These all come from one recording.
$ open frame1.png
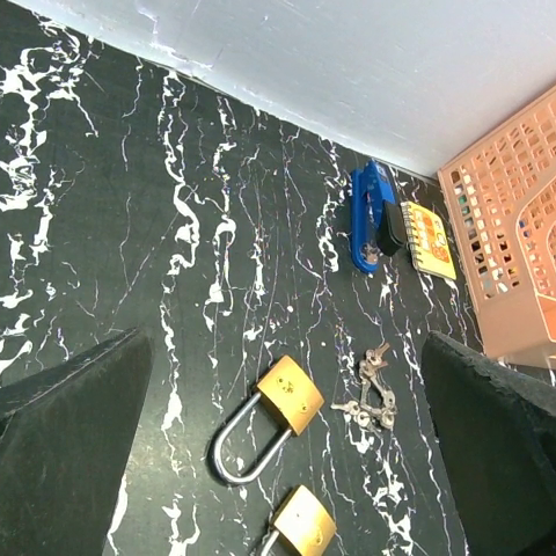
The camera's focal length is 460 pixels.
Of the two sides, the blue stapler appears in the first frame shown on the right.
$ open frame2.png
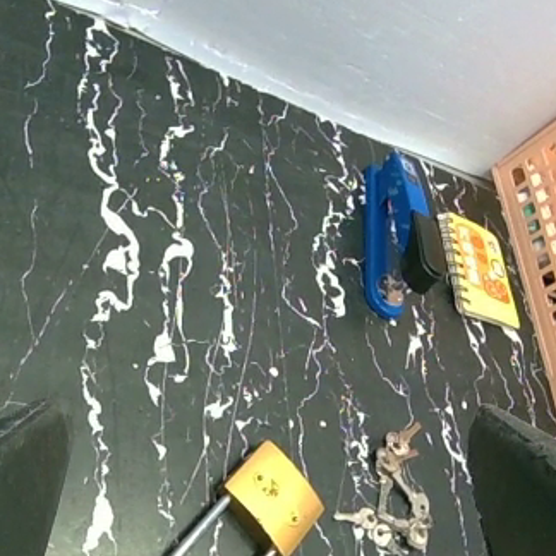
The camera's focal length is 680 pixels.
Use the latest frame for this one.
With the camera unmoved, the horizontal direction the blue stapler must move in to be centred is left.
